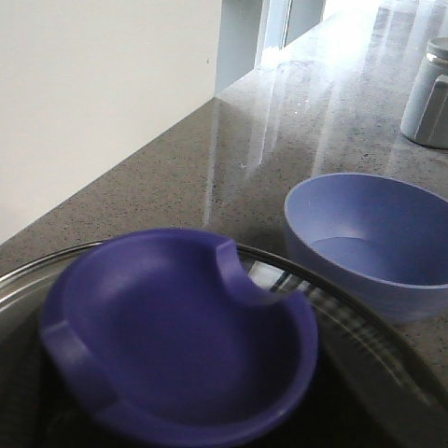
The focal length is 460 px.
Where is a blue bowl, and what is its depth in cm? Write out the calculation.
Pixel: (181, 355)
Opposite edges: (75, 261), (282, 421)
Size in pixels = √((282 − 75)² + (421 − 261)²) = 262 px
Actual size ≈ 5.7 cm
Depth = focal length × actual size / size in pixels = 460 × 5.7 / 262 = 10.0 cm
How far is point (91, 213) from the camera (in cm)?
45.7
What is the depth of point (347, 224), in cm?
43.0
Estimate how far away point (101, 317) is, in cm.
10.6
